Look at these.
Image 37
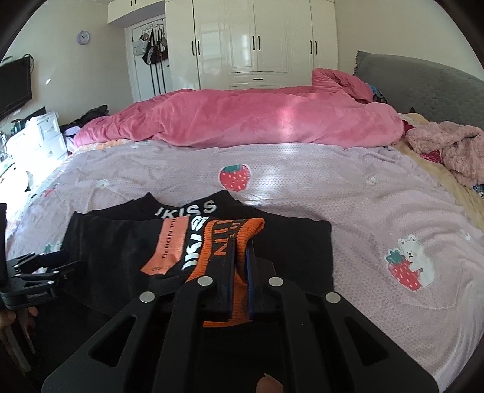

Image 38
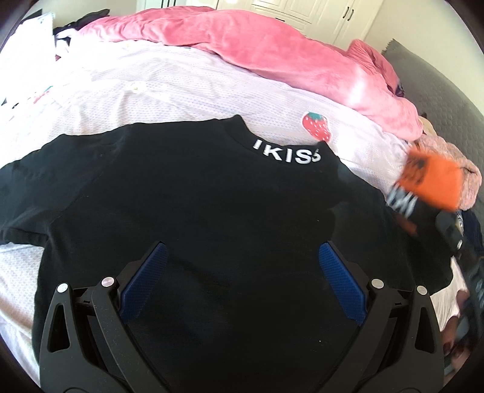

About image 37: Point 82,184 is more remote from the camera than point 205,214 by 98 millimetres.
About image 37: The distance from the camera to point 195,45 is 1791 millimetres.
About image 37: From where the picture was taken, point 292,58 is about 1943 millimetres away.
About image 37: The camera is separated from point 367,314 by 129 millimetres.
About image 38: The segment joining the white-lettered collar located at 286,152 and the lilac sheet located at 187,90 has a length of 185 millimetres.
